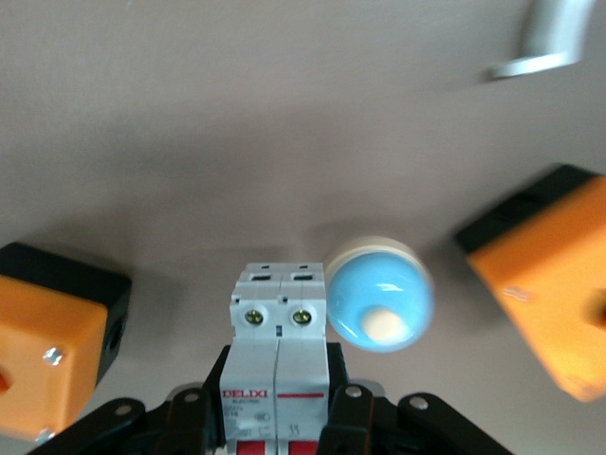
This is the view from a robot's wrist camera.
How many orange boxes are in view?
Two
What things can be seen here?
Black gripper, white circuit breaker, round blue-topped object, orange and black boxes, silvery-white object
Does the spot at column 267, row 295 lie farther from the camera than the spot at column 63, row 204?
no
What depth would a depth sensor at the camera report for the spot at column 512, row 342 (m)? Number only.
0.245
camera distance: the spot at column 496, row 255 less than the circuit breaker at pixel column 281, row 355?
no
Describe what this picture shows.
A black gripper is at a white circuit breaker on a plain grey surface, with a round blue-topped object beside it and orange and black boxes on either side.
